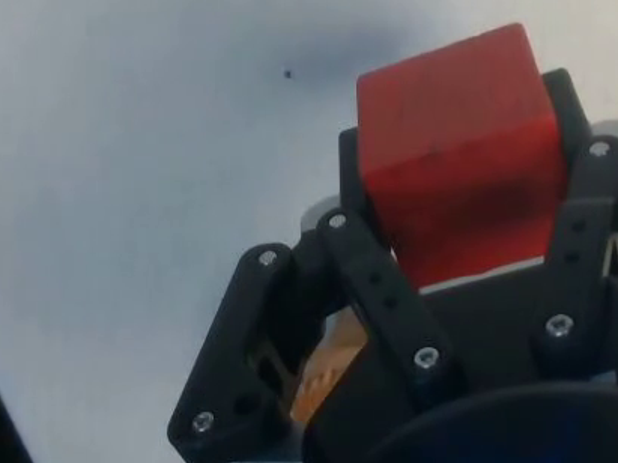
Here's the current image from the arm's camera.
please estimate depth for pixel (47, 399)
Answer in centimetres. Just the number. 48.5
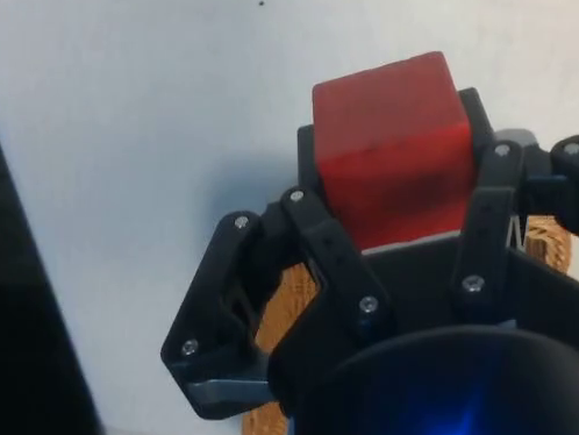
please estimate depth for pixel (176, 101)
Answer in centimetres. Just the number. 42.9
